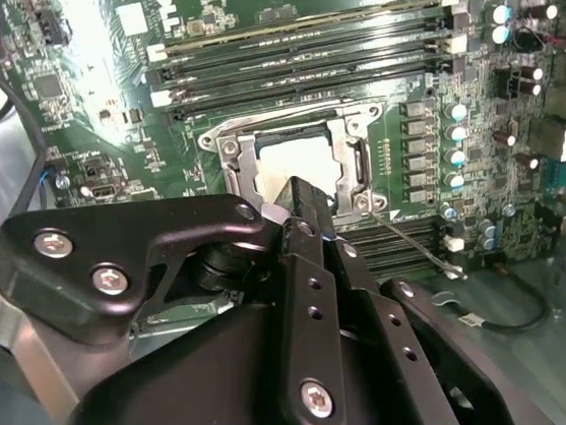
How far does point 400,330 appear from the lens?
91 mm

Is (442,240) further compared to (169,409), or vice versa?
(442,240)

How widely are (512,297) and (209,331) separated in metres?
0.24

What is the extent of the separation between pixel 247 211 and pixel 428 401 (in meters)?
0.07

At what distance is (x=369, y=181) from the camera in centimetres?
24.0

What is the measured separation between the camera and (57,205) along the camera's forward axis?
0.24 meters

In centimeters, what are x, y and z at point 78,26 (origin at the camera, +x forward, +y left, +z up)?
(20.2, 10.4, 9.4)

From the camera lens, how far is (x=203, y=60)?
0.688 feet

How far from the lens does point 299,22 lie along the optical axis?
20.7 cm

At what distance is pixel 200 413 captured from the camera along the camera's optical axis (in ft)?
0.20

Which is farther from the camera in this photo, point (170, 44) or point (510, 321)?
point (510, 321)

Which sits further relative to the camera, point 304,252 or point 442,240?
point 442,240

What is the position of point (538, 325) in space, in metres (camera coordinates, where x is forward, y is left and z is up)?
(0.227, -0.144, -0.064)

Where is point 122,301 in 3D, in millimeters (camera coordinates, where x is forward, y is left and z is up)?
(67, 27, -15)

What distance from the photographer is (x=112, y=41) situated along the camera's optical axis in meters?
0.21

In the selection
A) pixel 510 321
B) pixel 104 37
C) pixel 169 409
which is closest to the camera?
pixel 169 409

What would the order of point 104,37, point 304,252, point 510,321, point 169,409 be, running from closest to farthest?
point 169,409
point 304,252
point 104,37
point 510,321

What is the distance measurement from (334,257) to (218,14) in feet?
0.48

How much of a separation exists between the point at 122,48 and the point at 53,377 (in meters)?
0.19

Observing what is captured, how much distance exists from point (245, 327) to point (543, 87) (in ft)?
0.76

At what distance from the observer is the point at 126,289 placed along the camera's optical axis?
6.9cm

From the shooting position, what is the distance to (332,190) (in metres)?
0.24

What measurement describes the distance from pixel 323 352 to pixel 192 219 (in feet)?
0.15
